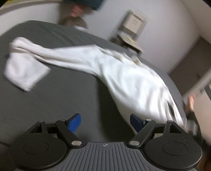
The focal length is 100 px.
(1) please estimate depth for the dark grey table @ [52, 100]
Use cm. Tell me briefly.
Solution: I'd estimate 19.4 cm.
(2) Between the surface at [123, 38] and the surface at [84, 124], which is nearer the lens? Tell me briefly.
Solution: That's the surface at [84, 124].
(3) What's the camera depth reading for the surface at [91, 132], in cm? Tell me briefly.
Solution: Looks like 19.6 cm.
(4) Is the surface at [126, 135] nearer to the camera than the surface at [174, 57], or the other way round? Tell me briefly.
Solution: The surface at [126, 135], I think.
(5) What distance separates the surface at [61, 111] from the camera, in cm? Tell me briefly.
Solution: Close to 18.9 cm.
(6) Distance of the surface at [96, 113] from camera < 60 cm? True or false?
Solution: True
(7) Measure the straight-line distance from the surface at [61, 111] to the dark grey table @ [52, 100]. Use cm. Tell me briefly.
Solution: About 3.3 cm.
